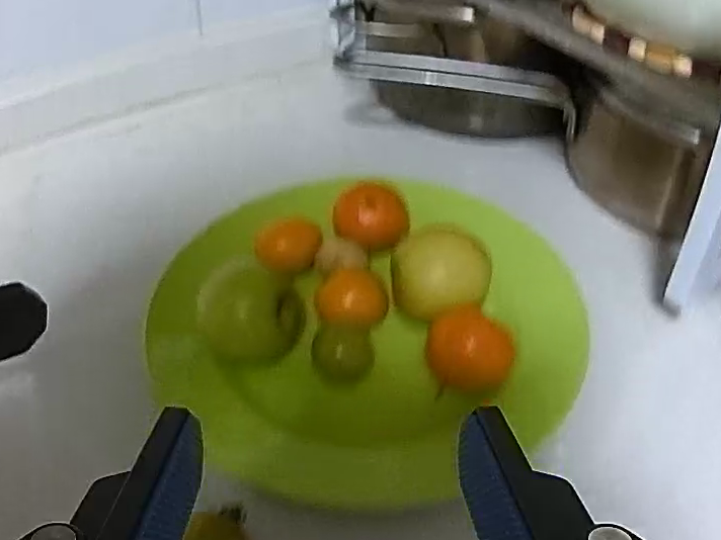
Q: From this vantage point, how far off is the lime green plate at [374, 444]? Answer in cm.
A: Approximately 25.8cm.
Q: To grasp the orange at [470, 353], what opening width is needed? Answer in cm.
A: Approximately 3.9cm.
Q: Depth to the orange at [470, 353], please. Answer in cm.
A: Approximately 25.9cm.
